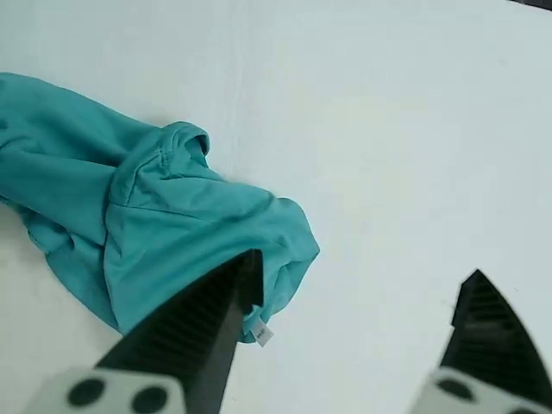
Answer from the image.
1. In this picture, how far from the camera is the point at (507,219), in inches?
14.7 in
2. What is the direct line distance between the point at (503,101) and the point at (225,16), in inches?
11.0 in
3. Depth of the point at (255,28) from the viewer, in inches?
13.3 in
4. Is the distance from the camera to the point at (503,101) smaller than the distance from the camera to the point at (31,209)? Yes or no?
no
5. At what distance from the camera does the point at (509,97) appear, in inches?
15.4 in
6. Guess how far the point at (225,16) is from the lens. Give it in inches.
13.1 in
